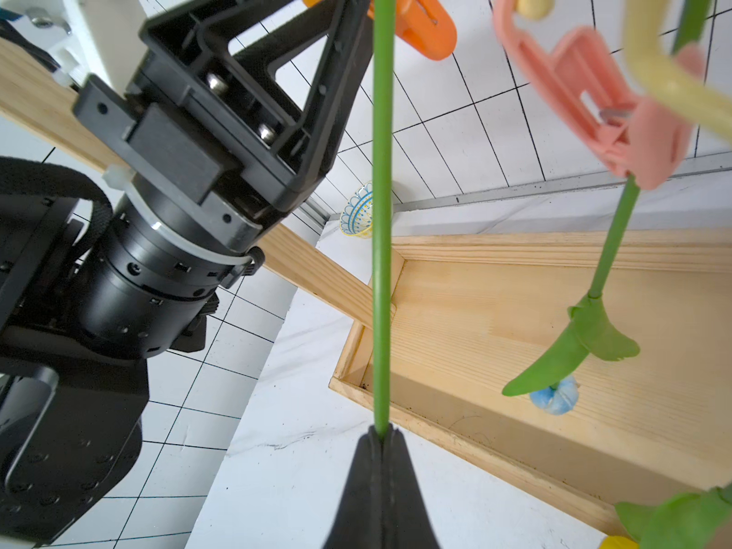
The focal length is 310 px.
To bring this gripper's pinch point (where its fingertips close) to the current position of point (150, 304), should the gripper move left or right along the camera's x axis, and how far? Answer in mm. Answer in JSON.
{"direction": "left", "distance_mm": 100}

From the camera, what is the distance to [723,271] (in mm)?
253

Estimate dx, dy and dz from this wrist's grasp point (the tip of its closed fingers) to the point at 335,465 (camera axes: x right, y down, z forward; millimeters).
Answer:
(-48, 201, 343)

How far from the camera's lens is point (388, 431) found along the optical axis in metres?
0.09

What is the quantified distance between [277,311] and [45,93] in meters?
0.55

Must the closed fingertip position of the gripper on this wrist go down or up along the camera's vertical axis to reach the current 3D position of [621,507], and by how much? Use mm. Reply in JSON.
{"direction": "down", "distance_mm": 112}

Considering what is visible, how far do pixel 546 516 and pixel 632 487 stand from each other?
0.07 meters

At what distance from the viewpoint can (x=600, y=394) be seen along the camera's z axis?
27.8 cm

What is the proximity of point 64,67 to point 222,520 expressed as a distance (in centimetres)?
63.7

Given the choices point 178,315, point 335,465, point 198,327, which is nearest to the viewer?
point 178,315

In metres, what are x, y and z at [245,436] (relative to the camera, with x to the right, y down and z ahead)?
(-0.226, 0.285, 0.592)

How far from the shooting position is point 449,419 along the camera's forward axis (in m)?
0.36

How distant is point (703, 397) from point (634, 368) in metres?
0.04

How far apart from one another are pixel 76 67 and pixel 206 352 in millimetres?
599

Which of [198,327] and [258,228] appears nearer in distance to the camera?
[258,228]

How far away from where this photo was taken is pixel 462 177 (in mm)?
491

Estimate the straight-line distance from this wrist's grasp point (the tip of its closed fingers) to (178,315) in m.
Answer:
0.12

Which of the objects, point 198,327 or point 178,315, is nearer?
point 178,315

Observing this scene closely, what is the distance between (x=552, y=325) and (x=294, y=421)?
1.381 ft

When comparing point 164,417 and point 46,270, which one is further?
point 164,417

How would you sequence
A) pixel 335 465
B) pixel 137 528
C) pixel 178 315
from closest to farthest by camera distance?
pixel 178 315 → pixel 335 465 → pixel 137 528

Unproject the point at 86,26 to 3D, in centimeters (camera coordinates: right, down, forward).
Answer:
(-9.4, -7.8, 10.9)

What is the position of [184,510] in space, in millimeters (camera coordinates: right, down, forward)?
(-347, 424, 607)

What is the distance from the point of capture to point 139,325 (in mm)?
144

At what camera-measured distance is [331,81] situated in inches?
4.38

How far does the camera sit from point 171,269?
137mm

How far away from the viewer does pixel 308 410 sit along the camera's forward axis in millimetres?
519
